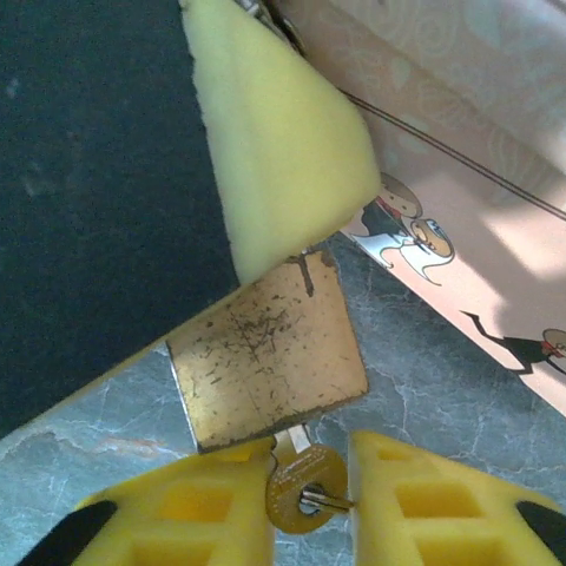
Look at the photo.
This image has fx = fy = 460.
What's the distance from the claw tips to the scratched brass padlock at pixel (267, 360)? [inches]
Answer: It measures 1.3 inches.
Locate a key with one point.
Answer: (304, 487)
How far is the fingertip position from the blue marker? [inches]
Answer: This photo doesn't show any blue marker.
